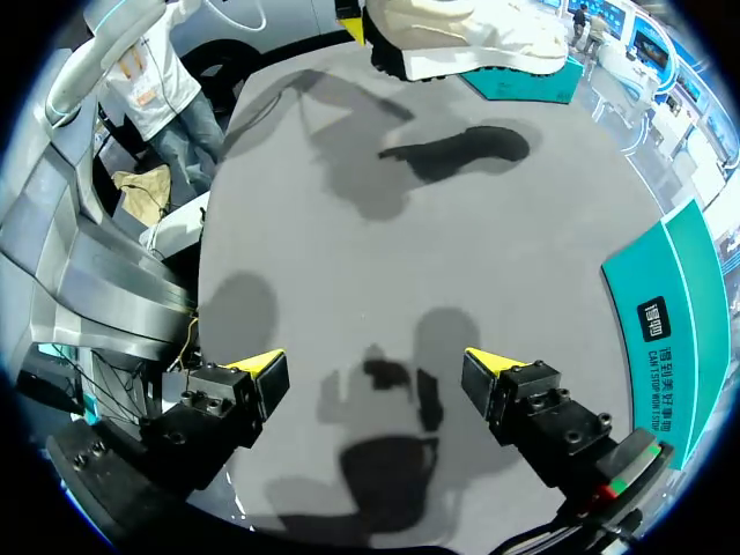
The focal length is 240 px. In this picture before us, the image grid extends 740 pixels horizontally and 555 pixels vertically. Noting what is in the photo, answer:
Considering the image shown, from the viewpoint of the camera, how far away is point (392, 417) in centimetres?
23.1

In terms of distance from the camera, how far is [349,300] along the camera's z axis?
28.7 cm

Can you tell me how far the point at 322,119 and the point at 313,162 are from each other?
133mm

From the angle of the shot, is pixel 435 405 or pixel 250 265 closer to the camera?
pixel 435 405

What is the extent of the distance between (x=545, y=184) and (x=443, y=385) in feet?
1.115

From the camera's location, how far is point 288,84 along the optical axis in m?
0.535

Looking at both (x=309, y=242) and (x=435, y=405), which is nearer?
(x=435, y=405)

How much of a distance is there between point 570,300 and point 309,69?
2.842 ft

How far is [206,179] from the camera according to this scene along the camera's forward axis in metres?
1.054

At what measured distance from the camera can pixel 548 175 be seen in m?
0.317

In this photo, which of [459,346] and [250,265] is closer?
[459,346]

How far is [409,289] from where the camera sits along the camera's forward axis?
0.282 m

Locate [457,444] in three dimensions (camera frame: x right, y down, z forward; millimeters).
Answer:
(92, 198, 208)

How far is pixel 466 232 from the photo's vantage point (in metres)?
0.299

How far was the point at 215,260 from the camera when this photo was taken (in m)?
0.337

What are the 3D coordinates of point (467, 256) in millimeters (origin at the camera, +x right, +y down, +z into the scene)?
(114, -13, 288)

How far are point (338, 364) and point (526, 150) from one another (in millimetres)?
453
